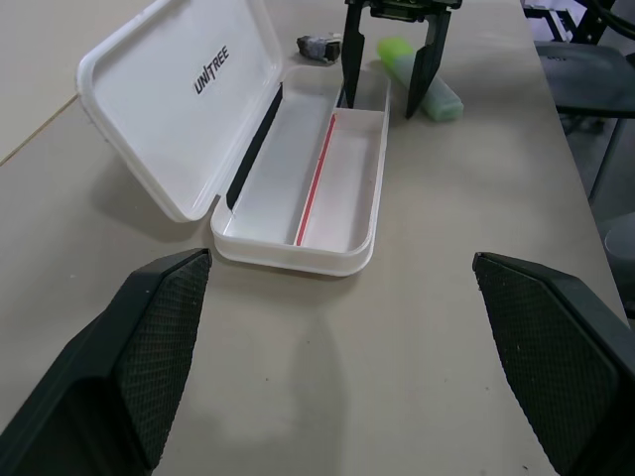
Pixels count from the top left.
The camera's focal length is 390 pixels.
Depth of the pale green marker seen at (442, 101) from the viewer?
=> Approx. 300 mm
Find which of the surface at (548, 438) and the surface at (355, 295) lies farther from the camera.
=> The surface at (355, 295)
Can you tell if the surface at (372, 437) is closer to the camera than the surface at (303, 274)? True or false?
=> True
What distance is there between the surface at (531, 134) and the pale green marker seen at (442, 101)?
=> Approx. 71 mm
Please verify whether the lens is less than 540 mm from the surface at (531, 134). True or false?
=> True
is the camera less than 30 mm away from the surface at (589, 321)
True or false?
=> False
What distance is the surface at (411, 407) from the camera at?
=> Approx. 166 mm
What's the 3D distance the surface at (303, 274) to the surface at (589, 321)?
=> Approx. 157 mm
